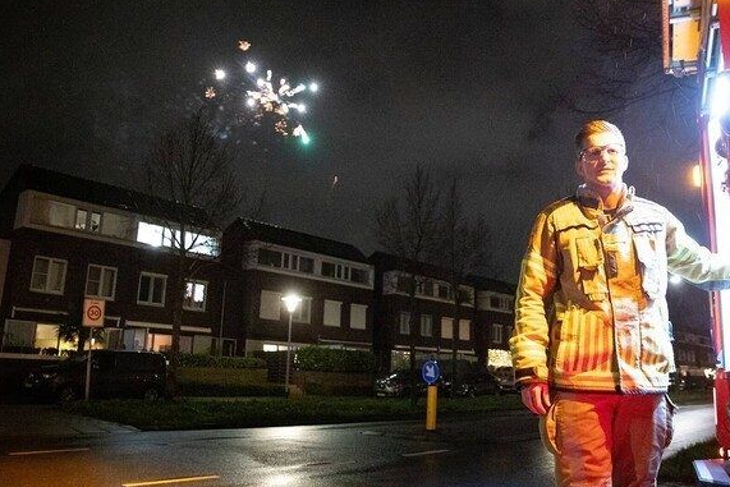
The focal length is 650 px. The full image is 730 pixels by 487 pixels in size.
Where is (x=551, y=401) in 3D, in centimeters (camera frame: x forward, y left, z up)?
(276, -79, -67)

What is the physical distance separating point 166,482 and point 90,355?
10.9 m

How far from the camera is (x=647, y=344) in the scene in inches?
106

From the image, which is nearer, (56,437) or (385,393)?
(56,437)

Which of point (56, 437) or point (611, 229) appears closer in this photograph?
point (611, 229)

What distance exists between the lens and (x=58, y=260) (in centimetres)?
3227

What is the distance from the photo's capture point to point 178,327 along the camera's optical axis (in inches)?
846

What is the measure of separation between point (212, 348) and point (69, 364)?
15950 millimetres

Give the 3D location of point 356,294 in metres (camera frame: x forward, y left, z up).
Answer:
(47.48, 0.61, -3.67)

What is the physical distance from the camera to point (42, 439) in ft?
41.0

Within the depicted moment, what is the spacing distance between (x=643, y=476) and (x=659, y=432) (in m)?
0.19

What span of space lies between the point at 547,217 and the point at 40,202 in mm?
33515

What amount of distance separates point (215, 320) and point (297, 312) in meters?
6.34

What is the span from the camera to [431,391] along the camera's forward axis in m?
15.0

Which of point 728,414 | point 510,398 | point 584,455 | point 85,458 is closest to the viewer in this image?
point 584,455

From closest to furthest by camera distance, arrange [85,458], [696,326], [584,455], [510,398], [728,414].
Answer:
[584,455], [728,414], [85,458], [510,398], [696,326]

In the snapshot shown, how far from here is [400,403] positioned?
78.4ft

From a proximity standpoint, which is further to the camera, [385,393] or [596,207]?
[385,393]

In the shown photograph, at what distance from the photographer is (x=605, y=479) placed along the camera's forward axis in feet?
8.39

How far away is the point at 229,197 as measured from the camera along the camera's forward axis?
2201 centimetres

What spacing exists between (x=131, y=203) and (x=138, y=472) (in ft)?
92.6

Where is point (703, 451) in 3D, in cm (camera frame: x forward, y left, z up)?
(902, -475, -292)

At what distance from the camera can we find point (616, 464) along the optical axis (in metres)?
2.69
